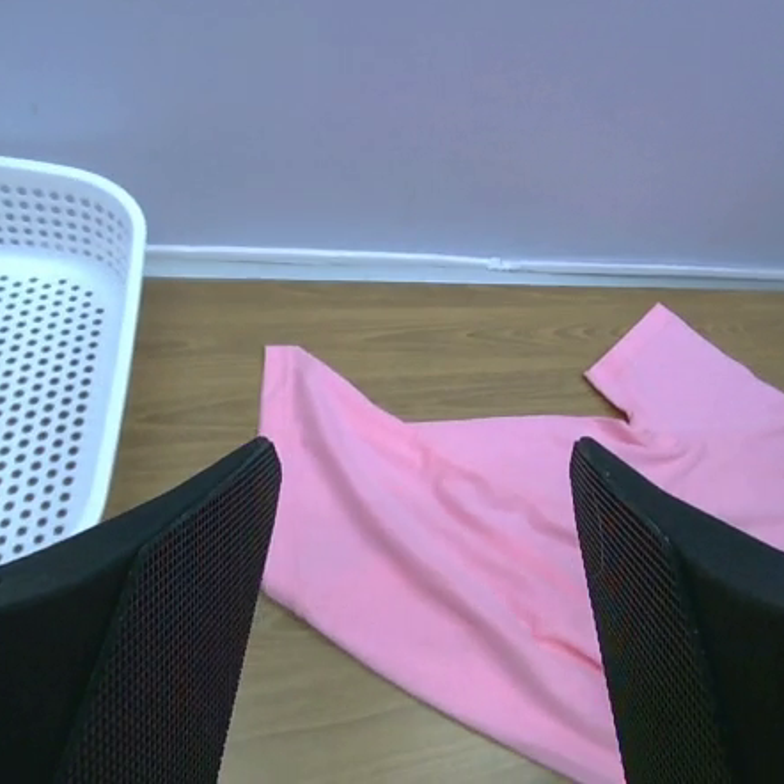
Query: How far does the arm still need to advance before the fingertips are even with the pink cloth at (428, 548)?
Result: 13.7 cm
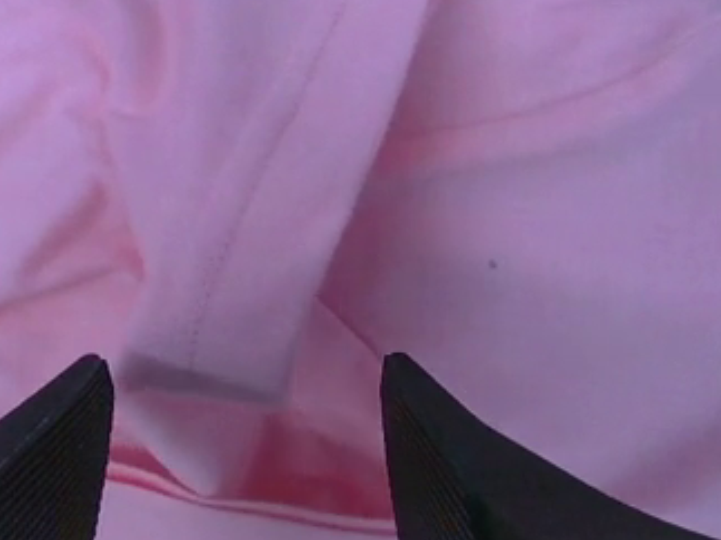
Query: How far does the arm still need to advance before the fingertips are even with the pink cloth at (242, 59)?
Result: 6.8 cm
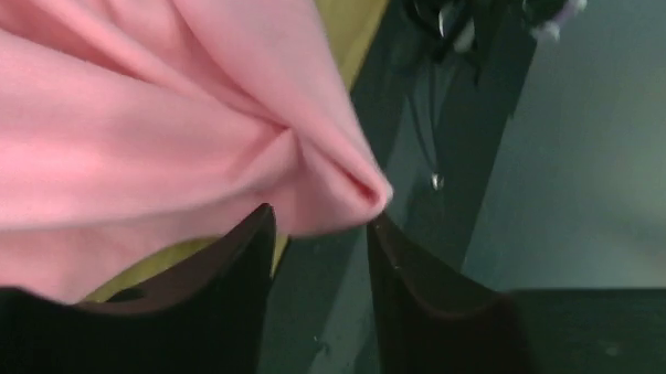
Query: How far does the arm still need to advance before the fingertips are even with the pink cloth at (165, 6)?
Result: 8.4 cm
